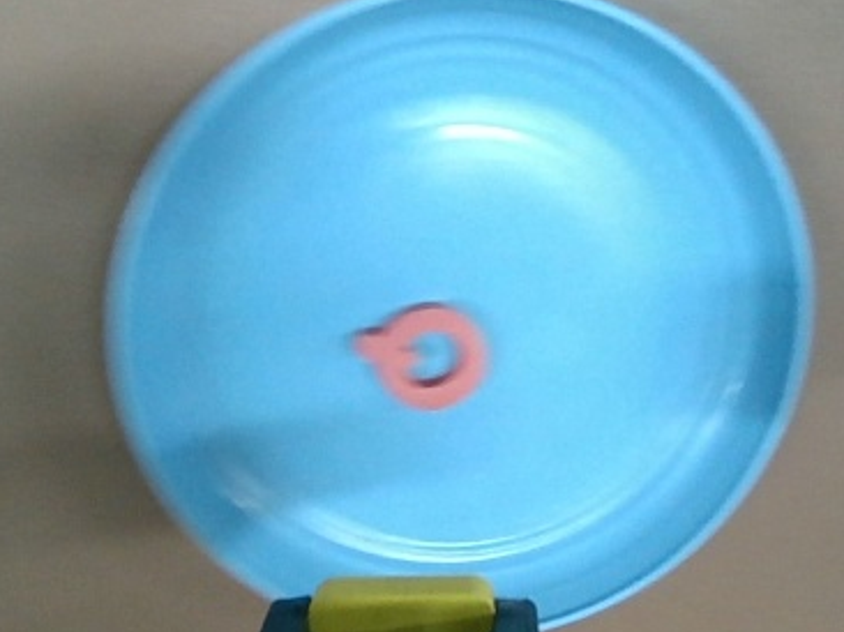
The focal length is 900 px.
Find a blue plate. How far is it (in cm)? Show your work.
Position in the image: (460, 280)
Edges: (114, 260), (809, 330)
Size in the image = √((809 - 114)² + (330 - 260)²) = 699 px
Physical size ≈ 19.7 cm
Depth = focal length · physical size / size in the image = 900 · 19.7 / 699 = 25.4 cm
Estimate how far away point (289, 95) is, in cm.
23.8
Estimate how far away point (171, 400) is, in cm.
25.4
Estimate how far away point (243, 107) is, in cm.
23.3
